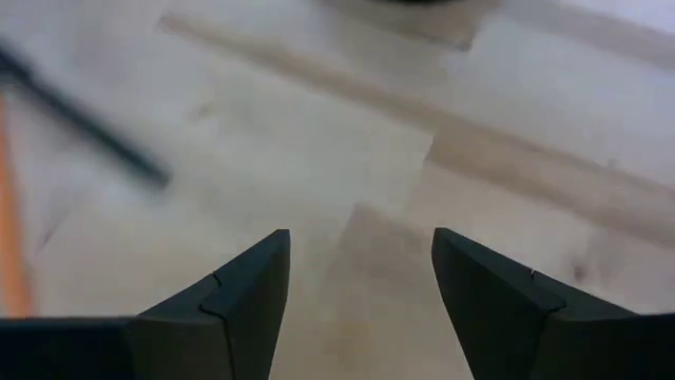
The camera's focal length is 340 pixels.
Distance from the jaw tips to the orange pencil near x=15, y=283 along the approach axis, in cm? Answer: 3.2 cm
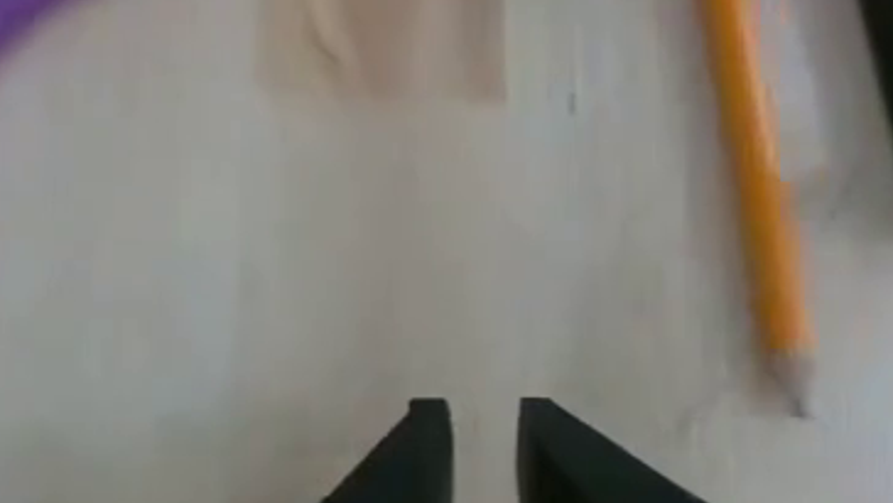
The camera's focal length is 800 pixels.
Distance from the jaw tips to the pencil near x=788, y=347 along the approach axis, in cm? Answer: 2.8 cm
